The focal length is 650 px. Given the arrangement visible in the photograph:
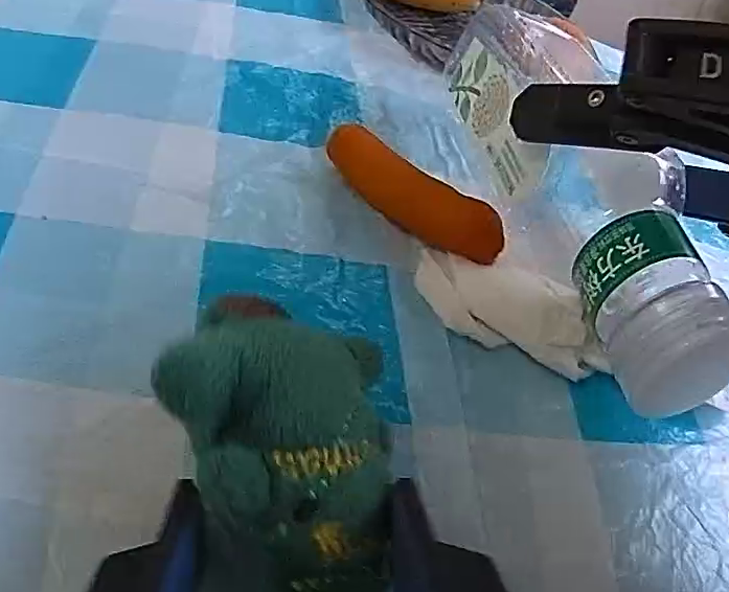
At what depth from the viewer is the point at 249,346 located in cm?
10.7

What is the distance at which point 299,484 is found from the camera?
10.3cm

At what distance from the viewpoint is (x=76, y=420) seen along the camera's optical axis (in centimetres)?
12.6

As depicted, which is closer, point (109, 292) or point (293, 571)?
point (293, 571)

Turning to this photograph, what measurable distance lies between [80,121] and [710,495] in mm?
234

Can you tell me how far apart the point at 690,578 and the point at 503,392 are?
0.250 ft

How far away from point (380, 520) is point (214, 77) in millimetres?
187

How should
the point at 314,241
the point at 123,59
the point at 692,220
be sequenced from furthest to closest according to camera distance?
1. the point at 692,220
2. the point at 123,59
3. the point at 314,241

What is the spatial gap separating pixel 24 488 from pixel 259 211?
0.353ft

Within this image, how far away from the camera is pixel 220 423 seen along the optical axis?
10.4 centimetres

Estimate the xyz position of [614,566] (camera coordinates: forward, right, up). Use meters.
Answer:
(0.145, 0.065, -0.067)

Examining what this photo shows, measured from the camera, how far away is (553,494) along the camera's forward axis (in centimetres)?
15.4

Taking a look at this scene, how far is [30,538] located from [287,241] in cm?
10.9

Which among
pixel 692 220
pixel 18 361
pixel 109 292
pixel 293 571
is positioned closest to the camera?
pixel 293 571

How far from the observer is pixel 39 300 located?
14.3cm

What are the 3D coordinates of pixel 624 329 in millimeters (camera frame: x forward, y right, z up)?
(156, 67, -8)

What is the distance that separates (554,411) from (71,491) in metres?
0.13

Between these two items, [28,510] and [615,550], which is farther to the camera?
[615,550]

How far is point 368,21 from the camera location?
31.2 cm

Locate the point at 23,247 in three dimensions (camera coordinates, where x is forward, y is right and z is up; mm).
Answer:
(152, -89, 14)

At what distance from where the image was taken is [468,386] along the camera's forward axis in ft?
0.56

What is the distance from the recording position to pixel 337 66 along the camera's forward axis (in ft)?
0.88

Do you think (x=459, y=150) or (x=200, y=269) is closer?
(x=200, y=269)
